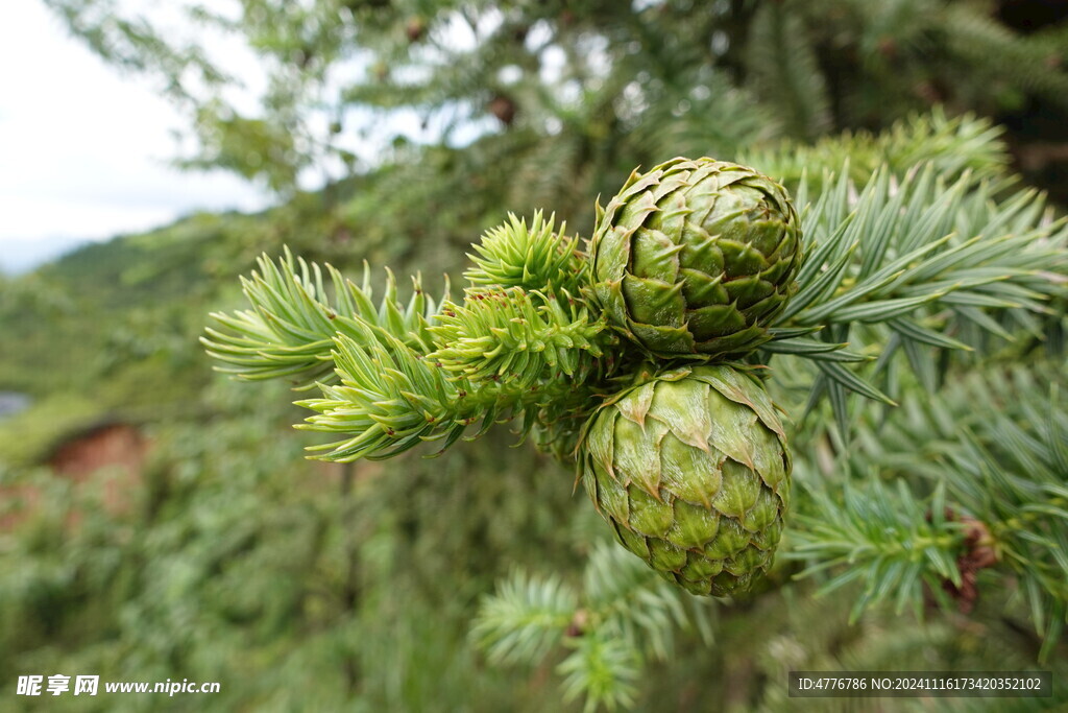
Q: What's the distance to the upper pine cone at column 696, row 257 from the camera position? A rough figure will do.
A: Its depth is about 10 cm.
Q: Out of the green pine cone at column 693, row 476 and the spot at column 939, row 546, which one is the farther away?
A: Looks like the spot at column 939, row 546.
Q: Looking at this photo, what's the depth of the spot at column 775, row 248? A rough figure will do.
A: It's 10 cm away.
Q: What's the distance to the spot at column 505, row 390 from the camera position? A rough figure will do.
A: The depth is 10 cm.
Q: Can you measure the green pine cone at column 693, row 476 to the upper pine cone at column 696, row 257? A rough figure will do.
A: Around 3 cm.
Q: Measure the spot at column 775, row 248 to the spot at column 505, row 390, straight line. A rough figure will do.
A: roughly 5 cm
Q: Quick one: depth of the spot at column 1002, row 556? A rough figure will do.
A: The camera is 14 cm from the spot at column 1002, row 556.
